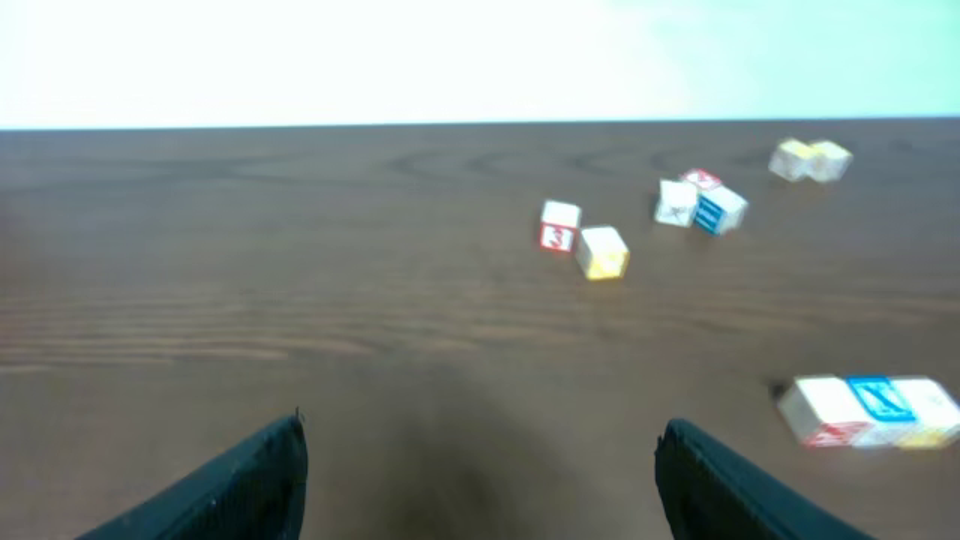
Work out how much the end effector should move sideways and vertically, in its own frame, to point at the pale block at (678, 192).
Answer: 17.9 cm to the right and 6.0 cm down
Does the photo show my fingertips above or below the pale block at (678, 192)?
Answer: below
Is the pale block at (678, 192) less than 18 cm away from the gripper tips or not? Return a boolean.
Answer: false
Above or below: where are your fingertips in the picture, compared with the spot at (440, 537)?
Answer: above
